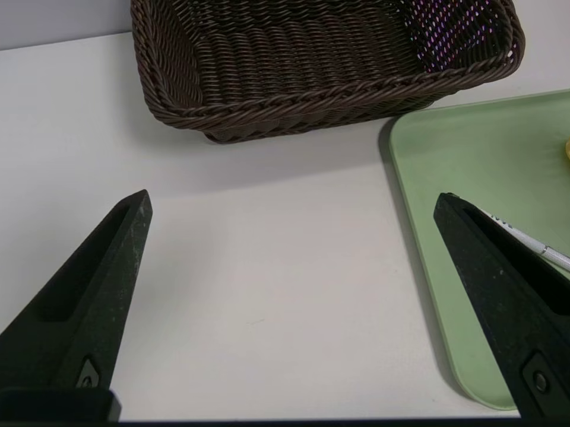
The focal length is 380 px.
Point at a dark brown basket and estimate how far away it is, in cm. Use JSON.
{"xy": [260, 69], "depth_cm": 40.0}
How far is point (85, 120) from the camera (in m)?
0.401
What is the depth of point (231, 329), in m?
0.324
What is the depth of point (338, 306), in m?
0.328
